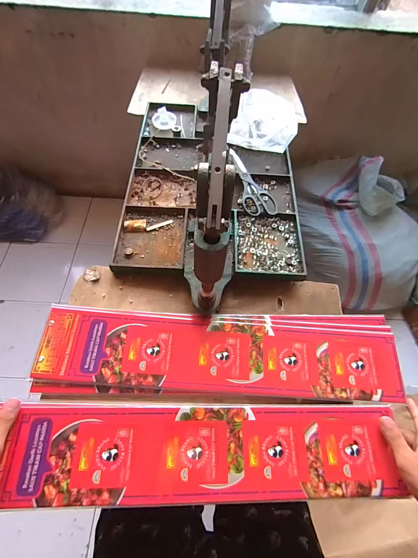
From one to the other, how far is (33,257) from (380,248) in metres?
1.62

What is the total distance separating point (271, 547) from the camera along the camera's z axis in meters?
0.41

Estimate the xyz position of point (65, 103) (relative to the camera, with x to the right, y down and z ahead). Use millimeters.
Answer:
(-589, -719, 1146)

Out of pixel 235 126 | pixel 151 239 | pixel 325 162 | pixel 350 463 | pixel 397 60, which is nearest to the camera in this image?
pixel 350 463

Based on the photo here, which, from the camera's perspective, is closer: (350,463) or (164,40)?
(350,463)

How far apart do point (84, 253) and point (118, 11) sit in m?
1.00

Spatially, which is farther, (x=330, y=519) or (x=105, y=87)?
(x=105, y=87)

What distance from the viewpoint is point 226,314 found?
1.610ft

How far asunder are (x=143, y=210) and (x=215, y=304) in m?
0.26

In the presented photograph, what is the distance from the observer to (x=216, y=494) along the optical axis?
0.36 m

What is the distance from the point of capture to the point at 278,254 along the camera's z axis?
1.748 feet

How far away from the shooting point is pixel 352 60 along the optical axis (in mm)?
1001

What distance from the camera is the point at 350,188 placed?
1.17 m

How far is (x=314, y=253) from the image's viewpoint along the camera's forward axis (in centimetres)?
119.8

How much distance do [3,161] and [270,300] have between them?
1.61 metres

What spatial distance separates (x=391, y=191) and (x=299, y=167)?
399 millimetres

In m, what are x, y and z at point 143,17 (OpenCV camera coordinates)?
(-0.214, -0.859, 0.917)

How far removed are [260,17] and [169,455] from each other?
1174mm

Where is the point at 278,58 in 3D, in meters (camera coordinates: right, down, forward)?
(0.241, -0.759, 0.960)

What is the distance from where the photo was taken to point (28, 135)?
1.26 m

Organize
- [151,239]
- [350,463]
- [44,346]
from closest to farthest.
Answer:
[350,463] → [44,346] → [151,239]

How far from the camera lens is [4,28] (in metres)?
0.96

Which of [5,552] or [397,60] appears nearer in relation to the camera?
[5,552]
